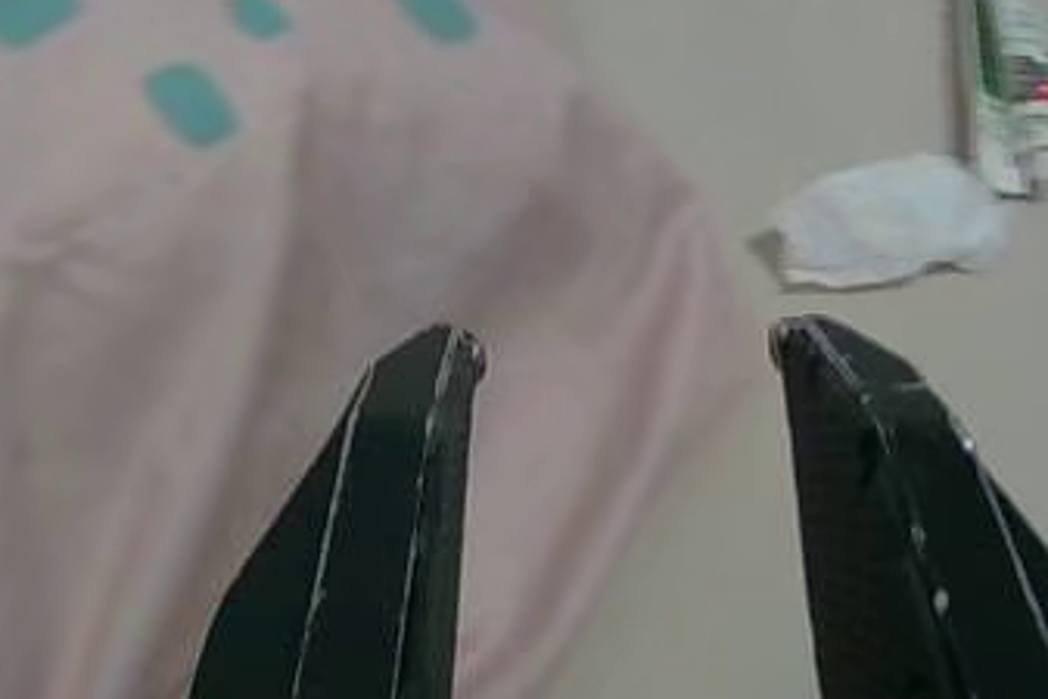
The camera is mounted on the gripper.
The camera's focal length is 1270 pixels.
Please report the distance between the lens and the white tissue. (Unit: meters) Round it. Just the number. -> 0.45
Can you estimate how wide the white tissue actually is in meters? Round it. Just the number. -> 0.04
